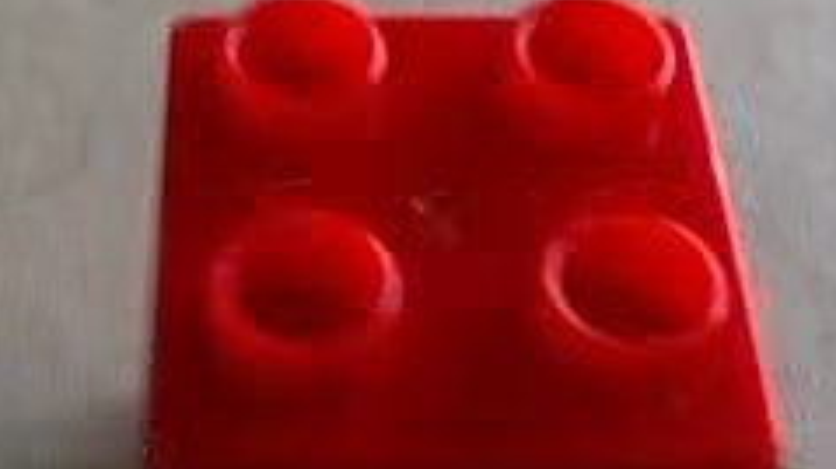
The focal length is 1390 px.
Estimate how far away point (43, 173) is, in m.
0.126
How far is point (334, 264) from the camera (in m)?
0.074
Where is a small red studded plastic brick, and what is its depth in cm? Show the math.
Position in the image: (449, 365)
Edge pixels: (152, 362), (757, 362)
Span in the image = 757 − 152 = 605 px
Physical span ≈ 3.2 cm
Distance from the camera = focal length × physical span ÷ span in the image = 1390 × 3.2 ÷ 605 = 7.4 cm
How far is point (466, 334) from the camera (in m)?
0.075
